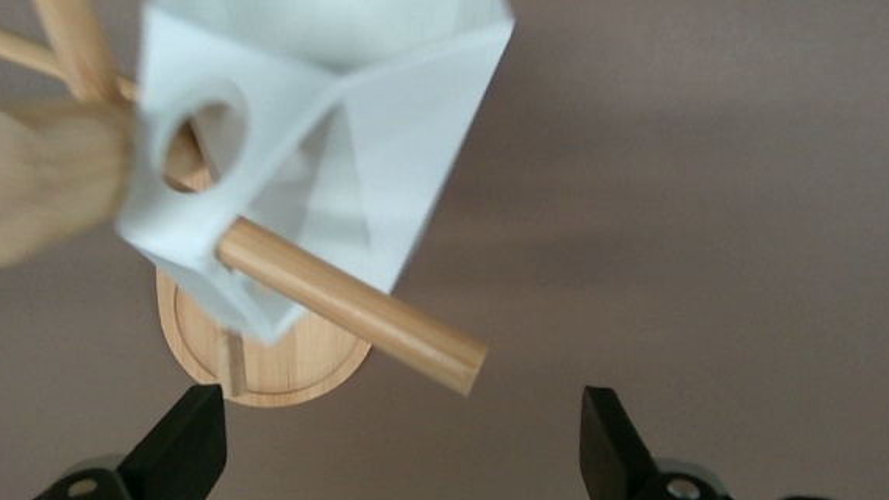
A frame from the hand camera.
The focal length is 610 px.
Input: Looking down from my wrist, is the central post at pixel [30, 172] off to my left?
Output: Yes.
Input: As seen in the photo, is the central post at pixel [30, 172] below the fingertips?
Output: No.
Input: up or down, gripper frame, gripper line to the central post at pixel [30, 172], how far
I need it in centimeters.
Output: up: 7.2
